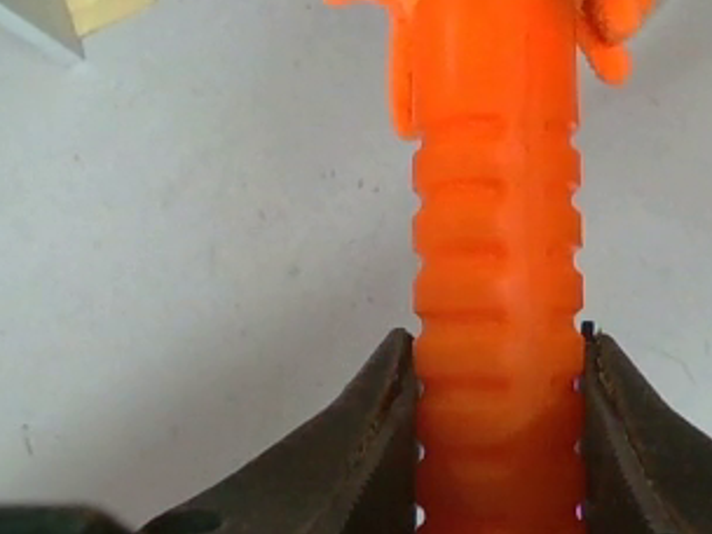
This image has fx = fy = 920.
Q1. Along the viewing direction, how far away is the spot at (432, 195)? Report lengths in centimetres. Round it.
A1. 13 cm.

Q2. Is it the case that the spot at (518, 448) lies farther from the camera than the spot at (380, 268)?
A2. No.

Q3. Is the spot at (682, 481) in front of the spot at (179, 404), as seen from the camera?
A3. Yes.

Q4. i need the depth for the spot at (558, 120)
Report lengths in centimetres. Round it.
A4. 13 cm.

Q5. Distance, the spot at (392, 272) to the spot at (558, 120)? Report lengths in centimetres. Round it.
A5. 32 cm.

